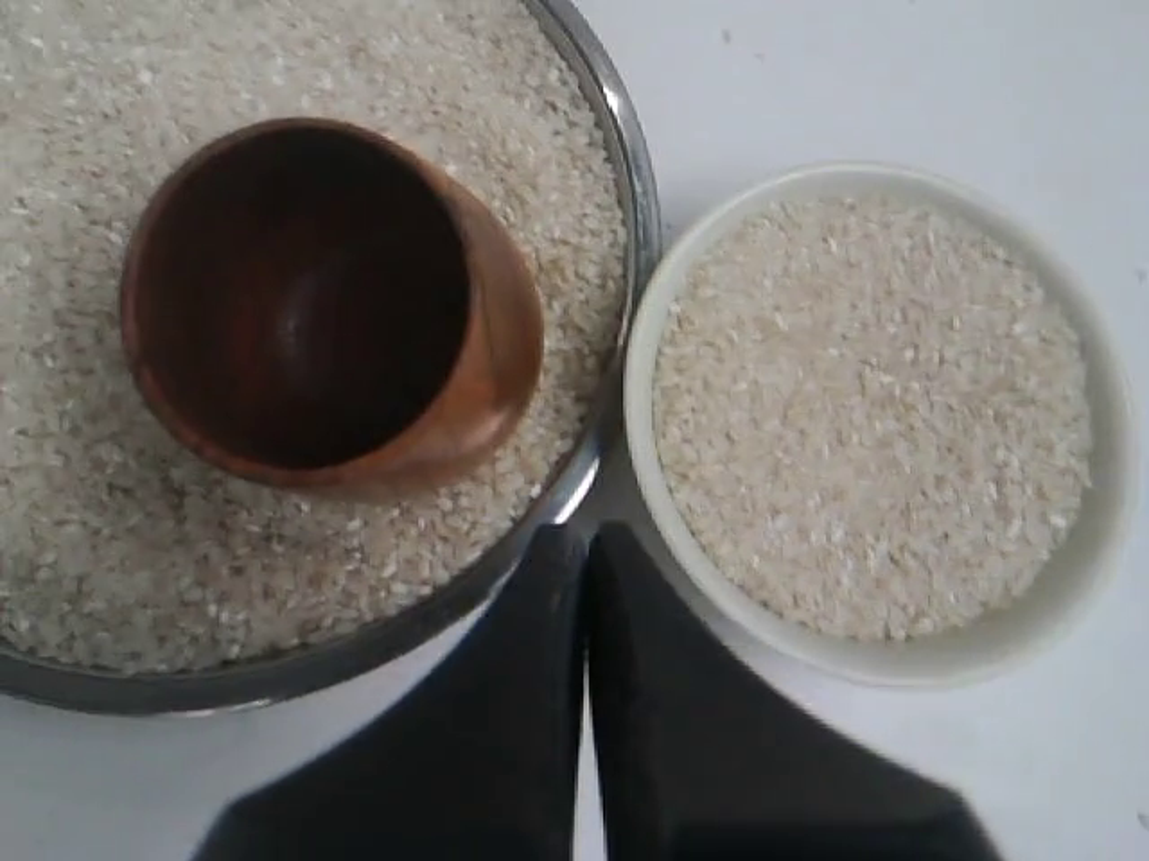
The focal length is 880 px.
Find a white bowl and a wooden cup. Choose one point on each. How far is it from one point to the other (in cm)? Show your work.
White bowl: at (972, 653), depth ≈ 20.7 cm
Wooden cup: at (333, 313), depth ≈ 22.1 cm
Difference in the image plane ≈ 17.2 cm
Depth difference = 22.1 - 20.7 = 1.4 cm
Distance = √(difference in the image plane² + depth difference²) = √(17.2² + 1.4²) = 17.3 cm
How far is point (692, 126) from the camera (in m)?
0.286
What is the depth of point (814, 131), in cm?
29.1
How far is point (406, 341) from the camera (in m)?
0.226
